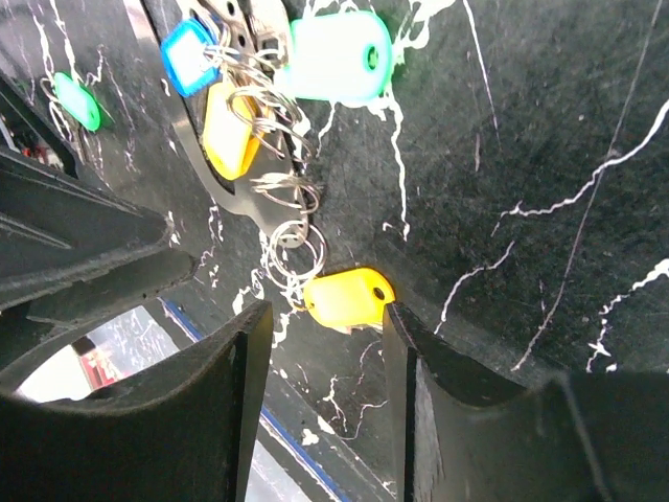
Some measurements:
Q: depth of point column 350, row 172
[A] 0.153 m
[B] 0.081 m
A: A
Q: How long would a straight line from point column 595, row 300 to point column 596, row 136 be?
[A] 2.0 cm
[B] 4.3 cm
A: B
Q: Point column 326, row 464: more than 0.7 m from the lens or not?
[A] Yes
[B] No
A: B
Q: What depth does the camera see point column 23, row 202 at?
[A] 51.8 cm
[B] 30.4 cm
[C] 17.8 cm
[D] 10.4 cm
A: C
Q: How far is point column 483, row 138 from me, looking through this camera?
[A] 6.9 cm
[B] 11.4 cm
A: B
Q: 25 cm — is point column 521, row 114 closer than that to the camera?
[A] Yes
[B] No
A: A
